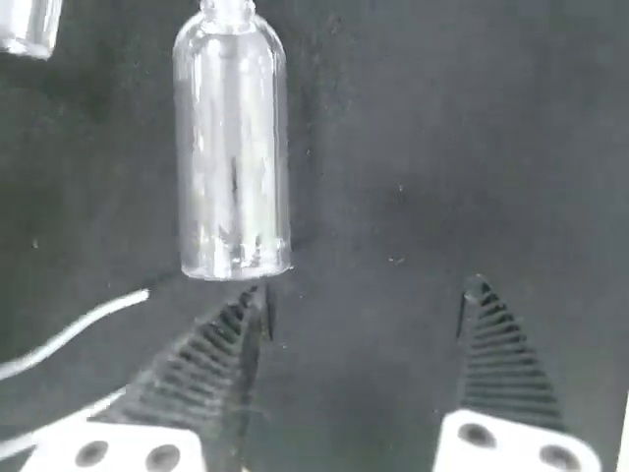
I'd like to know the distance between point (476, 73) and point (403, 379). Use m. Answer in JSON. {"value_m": 0.139}
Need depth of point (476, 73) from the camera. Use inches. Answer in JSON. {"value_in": 7.5}
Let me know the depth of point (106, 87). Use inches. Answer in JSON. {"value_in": 6.9}
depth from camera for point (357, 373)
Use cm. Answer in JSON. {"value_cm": 20.3}
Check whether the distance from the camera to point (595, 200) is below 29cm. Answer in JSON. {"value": true}
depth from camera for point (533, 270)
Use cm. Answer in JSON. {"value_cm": 20.7}
